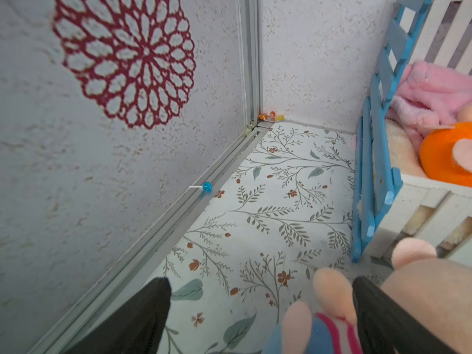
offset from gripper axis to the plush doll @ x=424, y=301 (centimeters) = 8.2 right / 1.2 down
